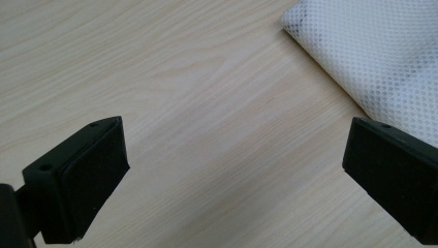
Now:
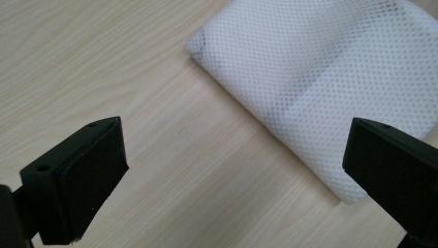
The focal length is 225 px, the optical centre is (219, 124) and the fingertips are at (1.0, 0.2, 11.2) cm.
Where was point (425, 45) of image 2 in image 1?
out of view
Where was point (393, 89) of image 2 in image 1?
out of view
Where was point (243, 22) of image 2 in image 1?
out of view
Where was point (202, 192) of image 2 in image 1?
[290, 163]
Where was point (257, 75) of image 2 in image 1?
[362, 52]
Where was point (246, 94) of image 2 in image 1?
[344, 71]
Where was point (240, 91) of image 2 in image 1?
[337, 67]
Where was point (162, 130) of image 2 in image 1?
[251, 97]
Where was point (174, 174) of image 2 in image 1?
[261, 141]
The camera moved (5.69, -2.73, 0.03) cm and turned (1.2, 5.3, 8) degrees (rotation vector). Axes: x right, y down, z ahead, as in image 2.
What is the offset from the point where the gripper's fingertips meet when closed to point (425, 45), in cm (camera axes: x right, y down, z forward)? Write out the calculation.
In image 1: out of view, so can't triangulate
Depth ≈ 17.2 cm
Right of the camera ≈ 15.9 cm
Down from the camera ≈ -6.0 cm
Offset = (right, down, depth) - fingertips = (15.9, -6.0, 17.2) - (1.0, 0.2, 11.2) = (14.9, -6.2, 6.0) cm
Would closing now pinch that exact spot? no
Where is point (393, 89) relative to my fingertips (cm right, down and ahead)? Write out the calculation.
In image 1: out of view, so can't triangulate
Depth ≈ 17.4 cm
Right of the camera = (x - centre x) × depth / focal length = (393 - 219) × 17.4 / 225 = 13.5 cm
Down from the camera = (y - centre y) × depth / focal length = (89 - 124) × 17.4 / 225 = -2.7 cm
Offset = (right, down, depth) - fingertips = (13.5, -2.7, 17.4) - (1.0, 0.2, 11.2) = (12.5, -2.9, 6.2) cm
Would closing now pinch that exact spot? no
